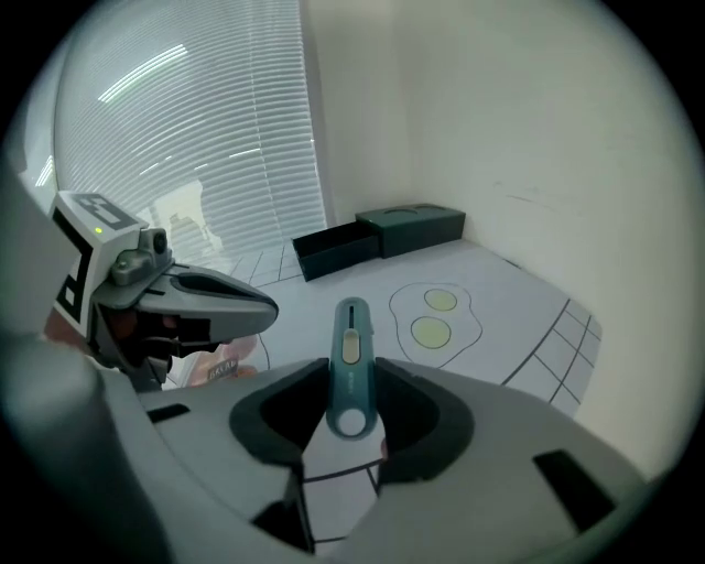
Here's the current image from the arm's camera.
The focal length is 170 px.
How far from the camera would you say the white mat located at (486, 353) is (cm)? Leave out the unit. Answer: 13.9
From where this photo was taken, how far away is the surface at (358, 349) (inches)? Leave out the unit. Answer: 4.6
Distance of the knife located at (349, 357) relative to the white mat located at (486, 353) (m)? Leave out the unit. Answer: 0.146
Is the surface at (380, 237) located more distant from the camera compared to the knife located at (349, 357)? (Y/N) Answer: Y
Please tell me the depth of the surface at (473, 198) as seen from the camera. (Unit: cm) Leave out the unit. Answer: 31.1
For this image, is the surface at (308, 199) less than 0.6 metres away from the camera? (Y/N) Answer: Y
